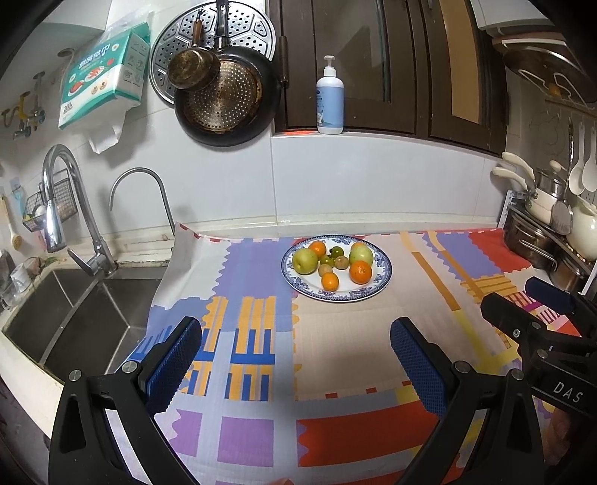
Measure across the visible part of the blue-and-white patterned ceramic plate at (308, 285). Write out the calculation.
Real size ~ 21.6 cm
Opposite edges: (281, 268), (391, 268)
Size in the image = 391 - 281 = 110 px
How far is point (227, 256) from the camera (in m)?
0.506
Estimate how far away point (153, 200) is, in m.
0.496
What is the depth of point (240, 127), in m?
0.390
